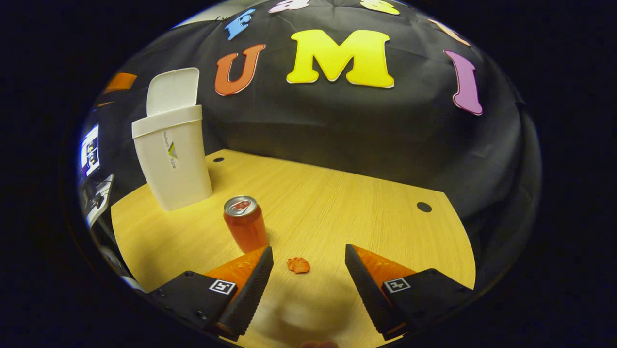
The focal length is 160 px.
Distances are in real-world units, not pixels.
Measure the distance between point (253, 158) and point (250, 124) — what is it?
0.171m

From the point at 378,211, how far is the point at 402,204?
9.8 centimetres

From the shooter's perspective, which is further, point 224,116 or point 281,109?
point 224,116

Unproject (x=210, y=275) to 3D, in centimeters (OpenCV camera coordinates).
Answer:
(-7.2, 8.3, 7.2)

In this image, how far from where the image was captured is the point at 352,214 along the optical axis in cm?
35.3

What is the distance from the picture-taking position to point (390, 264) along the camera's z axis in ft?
0.297

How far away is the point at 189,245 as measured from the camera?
8.54 inches

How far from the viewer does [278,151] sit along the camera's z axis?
0.628m

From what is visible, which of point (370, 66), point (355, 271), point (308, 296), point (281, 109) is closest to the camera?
point (355, 271)

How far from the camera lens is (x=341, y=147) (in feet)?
1.711

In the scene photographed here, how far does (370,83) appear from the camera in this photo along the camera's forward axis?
14.53 inches

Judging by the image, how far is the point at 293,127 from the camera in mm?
541

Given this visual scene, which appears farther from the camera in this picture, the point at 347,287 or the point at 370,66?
the point at 370,66

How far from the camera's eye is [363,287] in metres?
0.079

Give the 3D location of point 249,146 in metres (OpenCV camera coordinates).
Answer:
(-0.269, -0.146, 0.666)

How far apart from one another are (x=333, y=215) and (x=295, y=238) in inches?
4.57

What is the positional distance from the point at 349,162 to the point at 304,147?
17.6 cm

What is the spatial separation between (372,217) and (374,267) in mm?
274

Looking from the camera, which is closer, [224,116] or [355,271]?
[355,271]

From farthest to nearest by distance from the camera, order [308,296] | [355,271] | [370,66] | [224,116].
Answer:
[224,116] > [370,66] > [308,296] > [355,271]

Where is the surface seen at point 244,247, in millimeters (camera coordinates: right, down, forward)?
(-106, 135, 213)

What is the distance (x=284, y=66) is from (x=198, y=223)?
0.620 metres

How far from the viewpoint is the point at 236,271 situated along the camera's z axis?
8.6 centimetres
